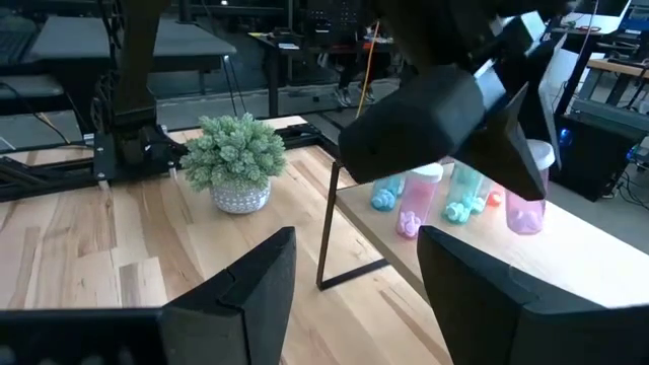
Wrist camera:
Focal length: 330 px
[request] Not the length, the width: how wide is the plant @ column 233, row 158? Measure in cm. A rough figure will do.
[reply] About 14 centimetres.
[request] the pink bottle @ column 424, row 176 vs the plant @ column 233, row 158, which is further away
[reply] The plant.
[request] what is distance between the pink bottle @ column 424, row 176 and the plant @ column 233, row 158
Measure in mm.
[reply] About 287 millimetres.
